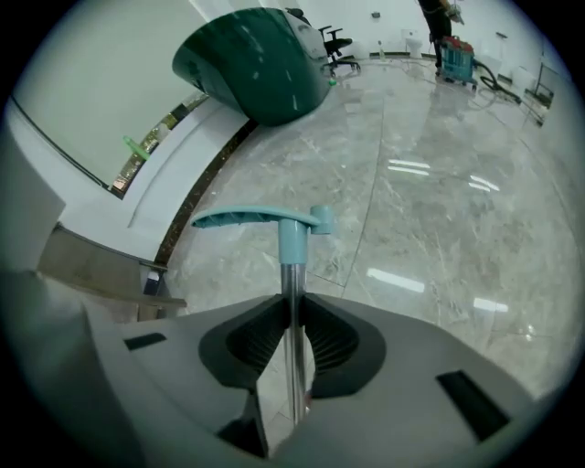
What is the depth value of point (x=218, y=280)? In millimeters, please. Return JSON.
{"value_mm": 481}
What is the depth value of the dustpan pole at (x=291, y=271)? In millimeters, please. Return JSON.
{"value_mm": 106}
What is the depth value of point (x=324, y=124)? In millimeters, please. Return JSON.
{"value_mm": 651}
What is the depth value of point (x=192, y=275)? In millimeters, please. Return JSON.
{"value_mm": 570}
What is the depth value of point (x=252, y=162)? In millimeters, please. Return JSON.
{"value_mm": 768}
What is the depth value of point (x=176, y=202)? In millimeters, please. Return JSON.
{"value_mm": 754}
